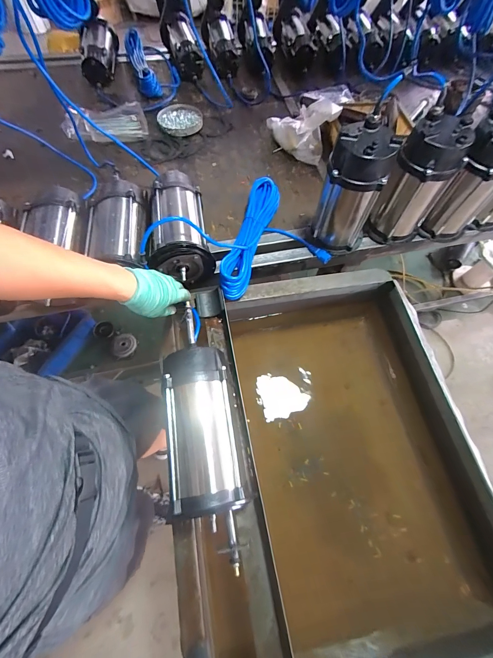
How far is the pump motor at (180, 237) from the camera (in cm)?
66.6
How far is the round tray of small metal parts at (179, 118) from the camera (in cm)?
93.3
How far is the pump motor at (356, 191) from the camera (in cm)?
64.4
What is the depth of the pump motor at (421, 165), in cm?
66.0
